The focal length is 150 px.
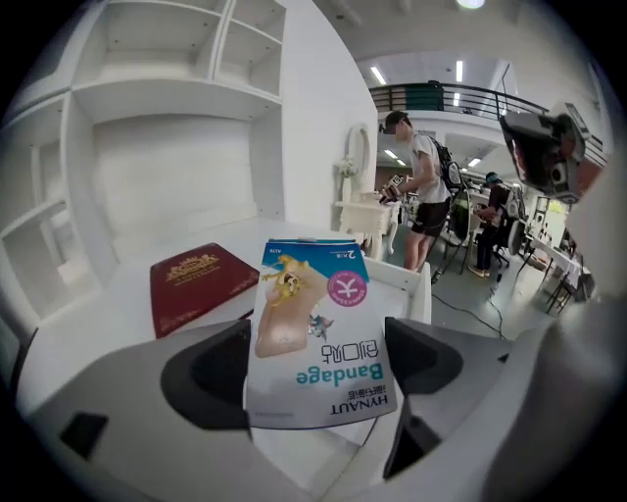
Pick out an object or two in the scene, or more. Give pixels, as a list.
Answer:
- packet (314,333)

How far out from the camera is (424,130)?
244.1 centimetres

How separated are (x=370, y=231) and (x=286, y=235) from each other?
903 millimetres

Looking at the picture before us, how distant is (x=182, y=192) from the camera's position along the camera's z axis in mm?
469

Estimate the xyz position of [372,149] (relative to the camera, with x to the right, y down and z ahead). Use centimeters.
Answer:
(75.0, -133.6, 169.4)

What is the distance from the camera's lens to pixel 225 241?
44.6 centimetres

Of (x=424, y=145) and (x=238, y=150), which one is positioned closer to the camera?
(x=238, y=150)

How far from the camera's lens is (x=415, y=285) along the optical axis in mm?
381

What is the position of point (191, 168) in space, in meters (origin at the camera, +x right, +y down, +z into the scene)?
(-0.526, -0.341, 0.465)

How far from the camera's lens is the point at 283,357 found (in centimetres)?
7.8

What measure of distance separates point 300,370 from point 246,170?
2.763ft

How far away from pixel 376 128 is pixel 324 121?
1377 millimetres

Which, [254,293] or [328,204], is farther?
[328,204]

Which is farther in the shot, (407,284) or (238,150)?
(238,150)

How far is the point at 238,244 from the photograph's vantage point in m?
0.428

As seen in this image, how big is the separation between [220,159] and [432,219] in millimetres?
1484

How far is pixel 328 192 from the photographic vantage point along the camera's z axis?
1249 millimetres

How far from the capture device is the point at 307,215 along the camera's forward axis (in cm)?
110.9
